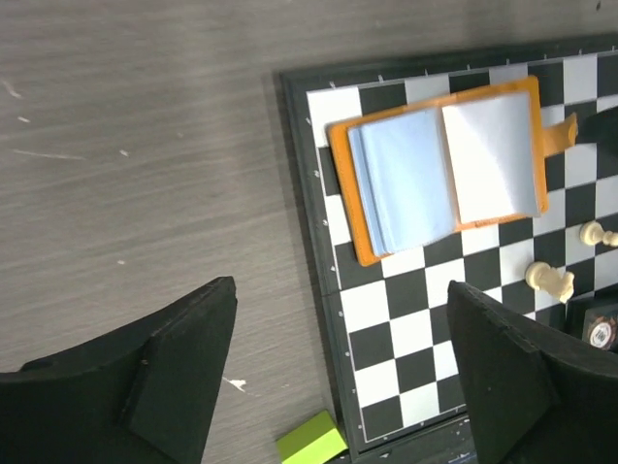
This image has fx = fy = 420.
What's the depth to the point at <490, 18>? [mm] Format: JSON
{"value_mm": 317}
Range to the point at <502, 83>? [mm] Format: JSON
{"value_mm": 289}
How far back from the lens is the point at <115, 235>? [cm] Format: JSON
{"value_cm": 29.1}
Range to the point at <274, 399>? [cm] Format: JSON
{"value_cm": 34.6}
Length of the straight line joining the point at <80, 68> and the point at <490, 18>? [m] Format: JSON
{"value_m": 0.294}
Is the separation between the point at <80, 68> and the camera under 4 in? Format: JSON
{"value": false}
